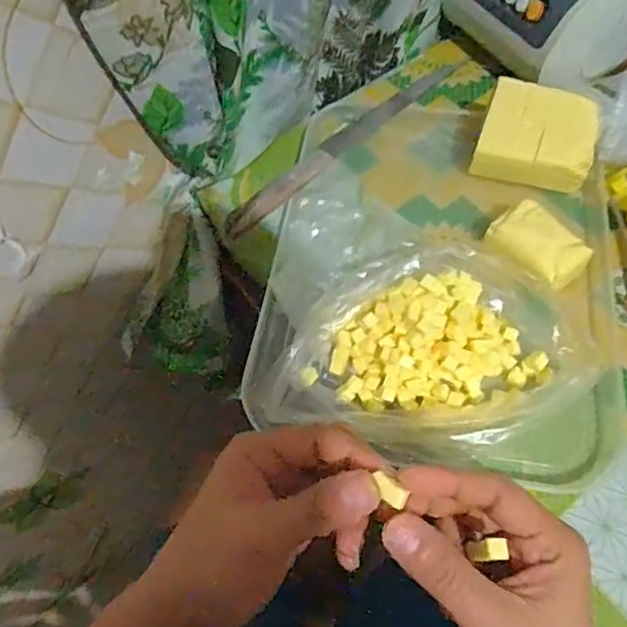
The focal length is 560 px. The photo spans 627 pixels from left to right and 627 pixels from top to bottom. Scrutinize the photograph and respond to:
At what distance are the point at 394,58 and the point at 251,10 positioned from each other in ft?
0.67

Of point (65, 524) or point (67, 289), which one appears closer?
point (67, 289)

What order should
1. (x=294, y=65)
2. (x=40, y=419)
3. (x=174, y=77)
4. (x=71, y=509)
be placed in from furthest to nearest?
(x=71, y=509) > (x=40, y=419) > (x=294, y=65) > (x=174, y=77)

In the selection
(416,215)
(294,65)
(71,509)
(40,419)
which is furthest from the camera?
(71,509)

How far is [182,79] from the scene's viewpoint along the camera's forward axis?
0.33 m

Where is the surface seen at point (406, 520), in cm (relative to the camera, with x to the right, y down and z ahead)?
(4.0, 8.8, 23.8)

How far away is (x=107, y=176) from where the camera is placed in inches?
16.80

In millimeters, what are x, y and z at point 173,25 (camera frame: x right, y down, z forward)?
(-74, -153, 295)

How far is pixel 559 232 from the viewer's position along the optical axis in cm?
38.8

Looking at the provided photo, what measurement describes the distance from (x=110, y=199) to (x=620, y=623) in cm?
44.3

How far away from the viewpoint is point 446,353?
36.6cm

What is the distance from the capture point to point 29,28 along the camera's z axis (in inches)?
12.55

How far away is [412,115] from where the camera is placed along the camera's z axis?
0.49 metres

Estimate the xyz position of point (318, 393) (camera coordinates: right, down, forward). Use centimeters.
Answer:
(0.3, 5.3, 36.7)

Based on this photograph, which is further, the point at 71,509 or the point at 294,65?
the point at 71,509

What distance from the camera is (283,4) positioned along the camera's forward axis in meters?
0.36

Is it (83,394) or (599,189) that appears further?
(83,394)

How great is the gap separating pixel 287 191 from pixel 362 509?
0.884 feet

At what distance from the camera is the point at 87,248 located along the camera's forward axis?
18.20 inches

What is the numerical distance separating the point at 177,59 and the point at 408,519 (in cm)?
27.1

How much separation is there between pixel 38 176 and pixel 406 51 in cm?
35.2

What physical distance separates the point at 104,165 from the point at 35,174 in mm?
52

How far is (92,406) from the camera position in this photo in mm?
623
